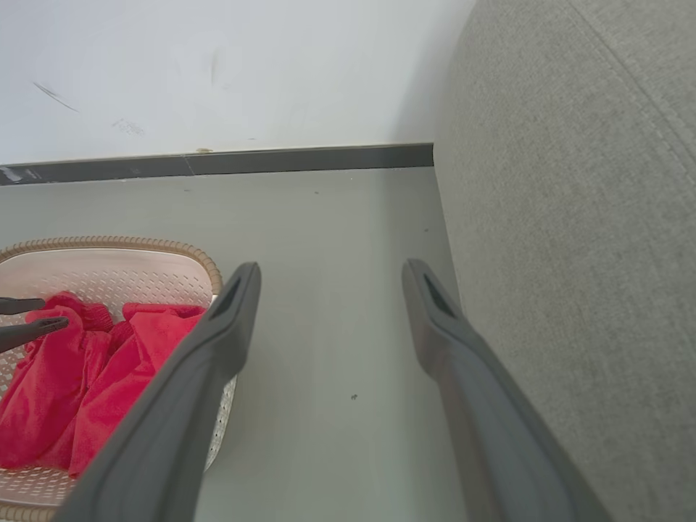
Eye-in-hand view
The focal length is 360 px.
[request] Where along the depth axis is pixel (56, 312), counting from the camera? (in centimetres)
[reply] 32.8 cm
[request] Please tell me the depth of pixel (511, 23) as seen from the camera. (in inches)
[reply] 9.8 in
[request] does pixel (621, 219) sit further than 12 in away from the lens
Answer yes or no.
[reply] no
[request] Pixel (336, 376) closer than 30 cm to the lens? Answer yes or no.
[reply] no
